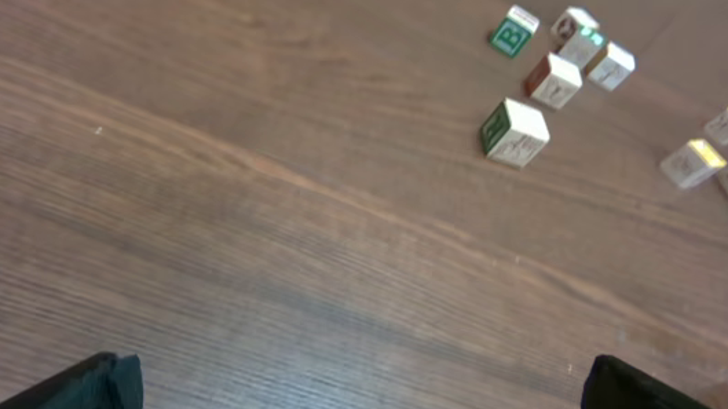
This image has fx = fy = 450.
**Given 7 centimeters, is the point at x=348, y=389 nearer the camera than that? True or false?**
false

**Need the closer of the point at x=615, y=2 and the point at x=603, y=149 to the camera.**
Looking at the point at x=615, y=2 and the point at x=603, y=149, the camera sits closer to the point at x=603, y=149.

**what is distance between the point at x=50, y=375 and the point at x=419, y=327**
The segment joining the point at x=50, y=375 and the point at x=419, y=327 has a length of 14.6 centimeters.

**What is the Euclidean distance between the point at x=615, y=2 and the point at x=603, y=149?**
Measured in 3D, the distance from the point at x=615, y=2 to the point at x=603, y=149 is 23.1 centimeters.

**Judging from the image, how far is the point at x=54, y=384 from the point at x=348, y=389?**
From the point at x=54, y=384 to the point at x=348, y=389 it is 12.0 centimeters.

